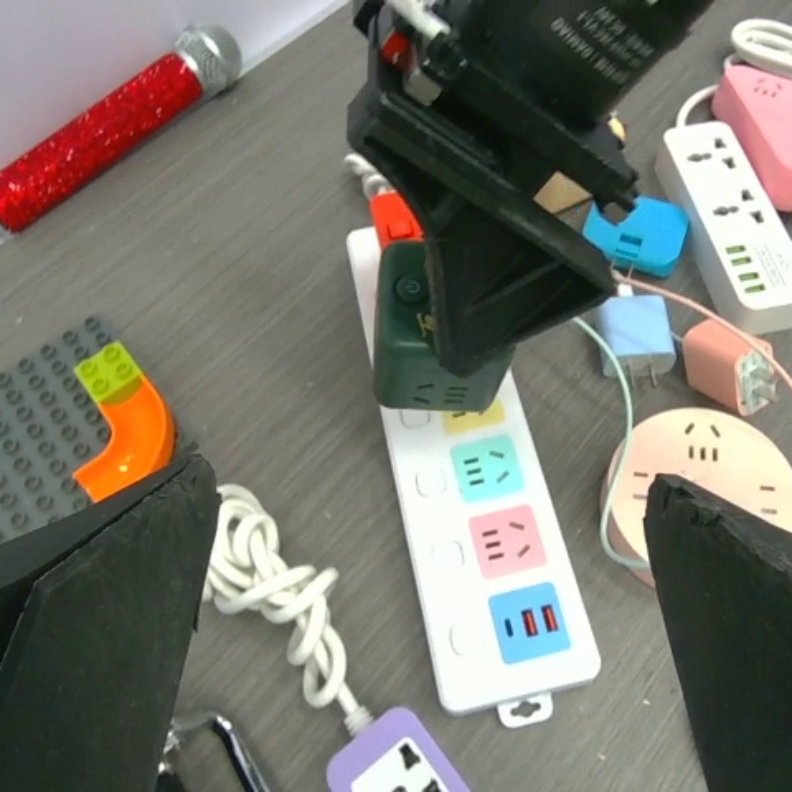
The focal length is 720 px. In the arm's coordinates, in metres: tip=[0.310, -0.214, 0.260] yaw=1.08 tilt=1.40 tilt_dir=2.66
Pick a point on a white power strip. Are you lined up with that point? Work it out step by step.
White power strip: at (512, 647)
Where the gripper would land if it went straight down: (472, 670)
Error right in the image ≈ 0.019 m
Error up in the image ≈ 0.010 m
Image right, in the arm's axes = (cos(yaw), sin(yaw)) = (cos(1.08), sin(1.08)) = (0.471, 0.882)
Image up, in the arm's axes = (-sin(yaw), cos(yaw)) = (-0.882, 0.471)
Move = error right · image right + error up · image up = 0.019 · (0.471, 0.882) + 0.010 · (-0.882, 0.471) = (0.000, 0.021) m
New position = tip + move = (0.310, -0.214) + (0.000, 0.021) = (0.310, -0.193) m
Length of the move = √(0.000² + 0.021²) = 0.021 m
Lined up (within 0.02 m)? 0.021 ≥ 0.02, so no
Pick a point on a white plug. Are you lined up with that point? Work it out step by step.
White plug: at (759, 284)
Where the gripper would land if it went straight down: (472, 670)
Error right in the image ≈ 0.180 m
Error up in the image ≈ 0.221 m
Image right, in the arm's axes = (cos(yaw), sin(yaw)) = (cos(1.08), sin(1.08)) = (0.471, 0.882)
Image up, in the arm's axes = (-sin(yaw), cos(yaw)) = (-0.882, 0.471)
Move = error right · image right + error up · image up = 0.180 · (0.471, 0.882) + 0.221 · (-0.882, 0.471) = (-0.110, 0.263) m
New position = tip + move = (0.310, -0.214) + (-0.110, 0.263) = (0.200, 0.049) m
Length of the move = √((-0.110)² + 0.263²) = 0.285 m
Lined up (within 0.02 m)? 0.285 ≥ 0.02, so no
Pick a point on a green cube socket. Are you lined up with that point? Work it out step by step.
Green cube socket: at (414, 386)
Where the gripper would land if it went straight down: (472, 670)
Error right in the image ≈ -0.019 m
Error up in the image ≈ 0.102 m
Image right, in the arm's axes = (cos(yaw), sin(yaw)) = (cos(1.08), sin(1.08)) = (0.471, 0.882)
Image up, in the arm's axes = (-sin(yaw), cos(yaw)) = (-0.882, 0.471)
Move = error right · image right + error up · image up = -0.019 · (0.471, 0.882) + 0.102 · (-0.882, 0.471) = (-0.099, 0.031) m
New position = tip + move = (0.310, -0.214) + (-0.099, 0.031) = (0.211, -0.183) m
Length of the move = √((-0.099)² + 0.031²) = 0.104 m
Lined up (within 0.02 m)? 0.104 ≥ 0.02, so no
